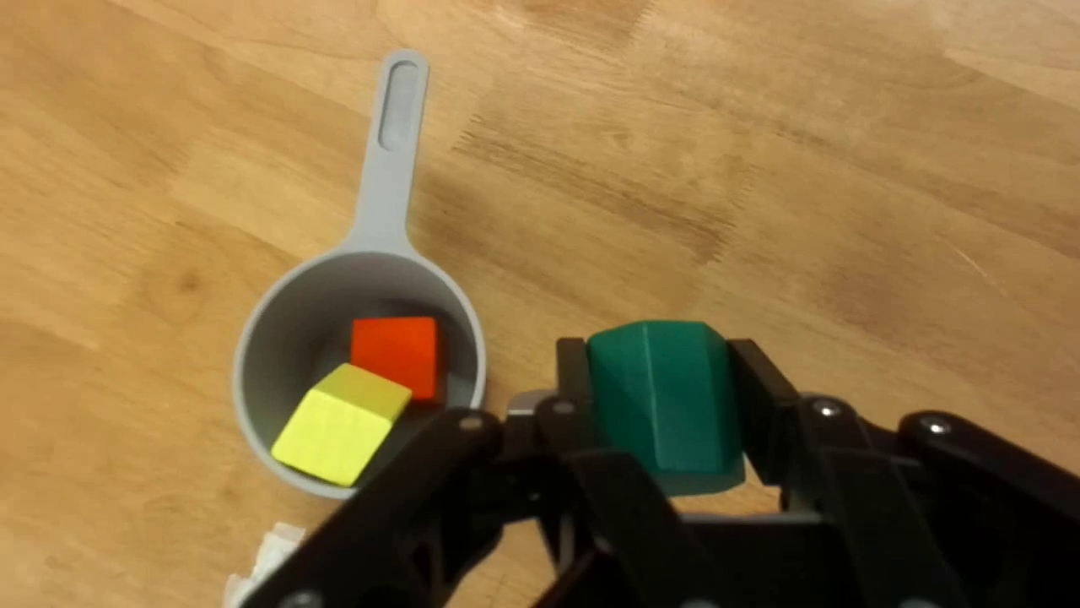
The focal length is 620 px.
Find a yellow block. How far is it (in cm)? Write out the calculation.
Pixel: (335, 431)
Opposite edges: (303, 398), (377, 446)
Size in pixels = √((377 - 303)² + (446 - 398)²) = 88 px
Physical size ≈ 2.8 cm
Depth = focal length × physical size / size in pixels = 620 × 2.8 / 88 = 19.7 cm
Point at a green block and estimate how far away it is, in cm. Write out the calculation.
Pixel: (665, 410)
Opposite edges: (654, 321), (675, 494)
Size in pixels = √((675 - 654)² + (494 - 321)²) = 174 px
Physical size ≈ 4.1 cm
Depth = focal length × physical size / size in pixels = 620 × 4.1 / 174 = 14.6 cm
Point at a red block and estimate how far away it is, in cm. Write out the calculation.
Pixel: (395, 343)
Opposite edges: (350, 361), (442, 361)
Size in pixels = 442 - 350 = 92 px
Physical size ≈ 3.6 cm
Depth = focal length × physical size / size in pixels = 620 × 3.6 / 92 = 24.3 cm
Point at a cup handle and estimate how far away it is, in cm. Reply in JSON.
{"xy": [376, 233], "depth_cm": 22.1}
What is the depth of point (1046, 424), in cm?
26.1
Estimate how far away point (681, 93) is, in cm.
30.2
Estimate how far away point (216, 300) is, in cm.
27.7
